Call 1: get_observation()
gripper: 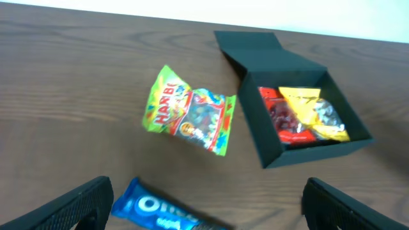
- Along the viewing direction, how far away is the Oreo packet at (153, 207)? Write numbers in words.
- twenty-eight centimetres
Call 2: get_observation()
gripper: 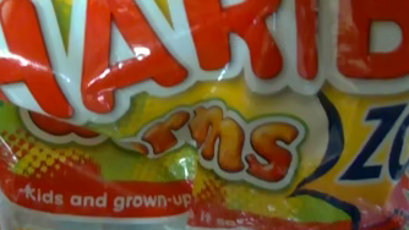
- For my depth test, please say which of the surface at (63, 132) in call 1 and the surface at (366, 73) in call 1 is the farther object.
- the surface at (366, 73) in call 1
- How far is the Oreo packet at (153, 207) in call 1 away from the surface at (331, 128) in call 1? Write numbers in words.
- thirty-five centimetres
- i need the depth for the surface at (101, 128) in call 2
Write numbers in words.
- seven centimetres
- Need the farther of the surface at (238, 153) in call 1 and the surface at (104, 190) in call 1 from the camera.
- the surface at (238, 153) in call 1
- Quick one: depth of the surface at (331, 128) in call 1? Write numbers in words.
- forty centimetres
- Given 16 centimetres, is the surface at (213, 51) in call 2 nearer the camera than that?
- yep
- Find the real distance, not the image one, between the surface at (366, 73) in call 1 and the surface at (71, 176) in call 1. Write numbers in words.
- seventy-nine centimetres
